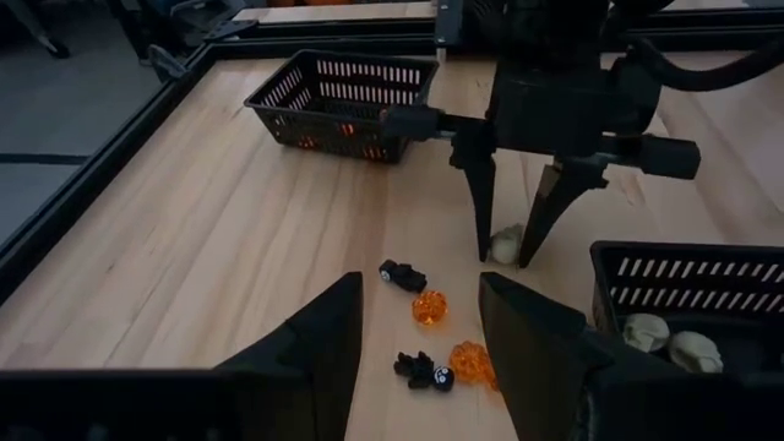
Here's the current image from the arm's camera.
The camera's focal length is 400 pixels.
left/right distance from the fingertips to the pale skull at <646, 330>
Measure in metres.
Right by 0.131m.
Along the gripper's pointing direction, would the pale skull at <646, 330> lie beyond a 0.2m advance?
Nope.
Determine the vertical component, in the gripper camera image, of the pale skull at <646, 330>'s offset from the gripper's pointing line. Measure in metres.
Down by 0.076m.
